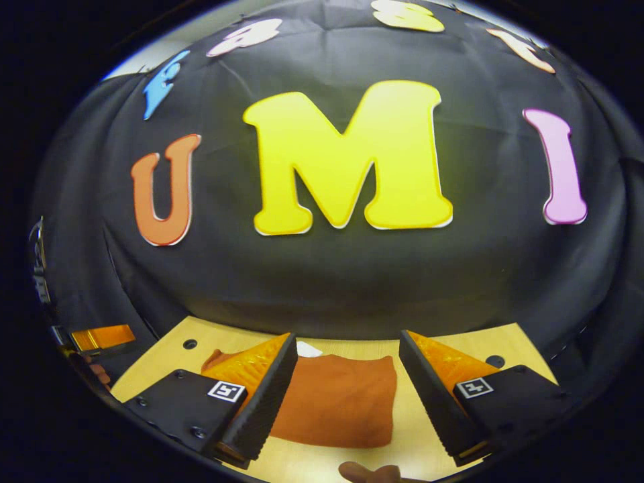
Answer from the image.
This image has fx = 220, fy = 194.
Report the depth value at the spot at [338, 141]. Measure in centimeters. 31.3 centimeters
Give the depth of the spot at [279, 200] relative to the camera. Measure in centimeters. 36.8 centimeters
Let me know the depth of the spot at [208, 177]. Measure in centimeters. 39.0 centimeters
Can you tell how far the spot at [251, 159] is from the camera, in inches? 14.1 inches
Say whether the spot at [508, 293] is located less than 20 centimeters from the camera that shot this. no
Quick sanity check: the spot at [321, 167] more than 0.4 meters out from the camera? no
